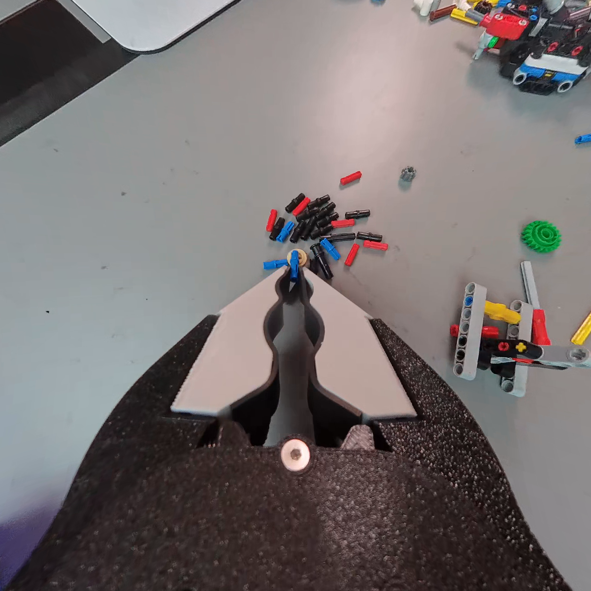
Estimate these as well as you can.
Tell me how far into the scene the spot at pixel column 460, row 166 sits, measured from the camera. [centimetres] 17.9
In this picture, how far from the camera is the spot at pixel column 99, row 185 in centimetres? 17.8
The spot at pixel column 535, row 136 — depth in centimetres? 18.3
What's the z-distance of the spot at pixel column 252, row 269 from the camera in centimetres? 16.4
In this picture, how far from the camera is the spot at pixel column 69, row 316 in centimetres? 15.7
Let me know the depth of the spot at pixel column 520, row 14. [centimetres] 17.6
